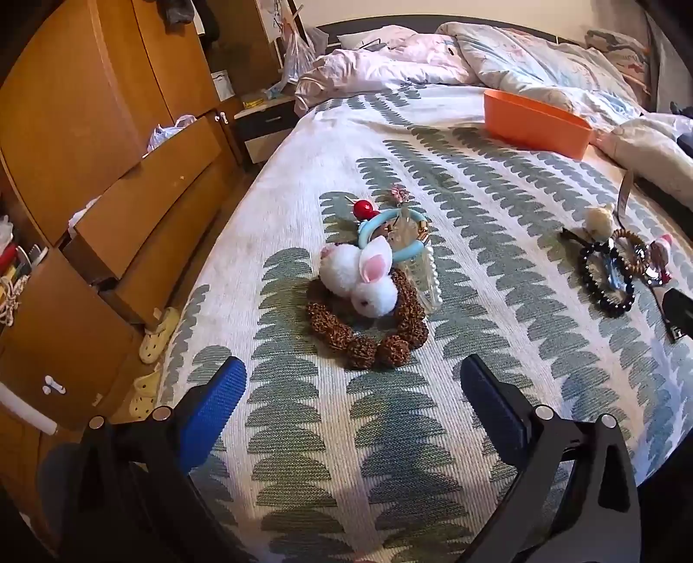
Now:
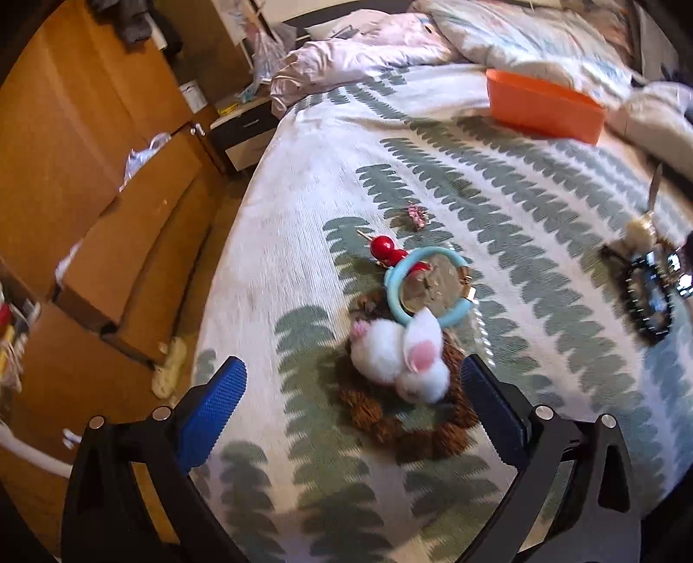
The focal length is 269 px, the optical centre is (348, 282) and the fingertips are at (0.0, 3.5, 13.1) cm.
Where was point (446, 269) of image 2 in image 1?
[409, 222]
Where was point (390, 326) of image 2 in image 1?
[352, 248]
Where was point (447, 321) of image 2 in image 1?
[402, 255]
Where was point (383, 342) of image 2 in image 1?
[344, 257]
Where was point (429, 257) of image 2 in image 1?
[398, 215]
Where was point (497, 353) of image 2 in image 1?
[448, 297]
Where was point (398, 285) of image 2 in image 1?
[369, 232]
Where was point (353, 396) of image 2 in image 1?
[316, 307]
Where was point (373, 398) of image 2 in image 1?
[333, 313]
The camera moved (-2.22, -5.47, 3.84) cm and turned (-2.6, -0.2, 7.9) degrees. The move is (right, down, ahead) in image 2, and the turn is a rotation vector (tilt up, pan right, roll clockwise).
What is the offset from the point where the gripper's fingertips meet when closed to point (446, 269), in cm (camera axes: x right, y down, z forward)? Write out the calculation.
In image 1: (409, 222)
Lens distortion: small
With the camera's turn undone = (409, 222) rotated by (2.6, 0.2, -7.9) degrees = (401, 201)
Shift in y = 201 - 269 = -68 px
Pixels from centre = 201 - 282 = -81 px
Depth = (focal length * move down - pixels from centre * move ahead) / shift = (269 * (-5.47) - (-81) * 3.84) / (-68) = (-1471.43 - (-311.04)) / (-68) = -1160.39 / (-68) = 17.1 cm
Right of the camera ~ 6.6 cm
Down from the camera ~ -0.9 cm
Offset = (right, down, depth) - fingertips = (6.6, -0.9, 17.1) - (0.0, 3.5, 13.1) = (6.6, -4.4, 4.0) cm
Would closing now pinch that exact spot? no
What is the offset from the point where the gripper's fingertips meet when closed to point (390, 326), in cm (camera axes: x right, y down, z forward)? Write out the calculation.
In image 1: (352, 248)
Lens distortion: small
With the camera's turn undone = (352, 248) rotated by (2.6, 0.2, -7.9) degrees = (347, 235)
Shift in y = 235 - 326 = -91 px
Pixels from centre = 235 - 282 = -47 px
Depth = (focal length * move down - pixels from centre * move ahead) / shift = (269 * (-5.47) - (-47) * 3.84) / (-91) = (-1471.43 - (-180.48)) / (-91) = -1290.95 / (-91) = 14.2 cm
Right of the camera = (x - centre x) * depth / focal length = (390 - 348) * 14.2 / 269 = 2.2 cm
Down from the camera = (y - centre y) * depth / focal length = (326 - 282) * 14.2 / 269 = 2.3 cm
Offset = (right, down, depth) - fingertips = (2.2, 2.3, 14.2) - (0.0, 3.5, 13.1) = (2.2, -1.2, 1.1) cm
Would closing now pinch that exact spot? maybe
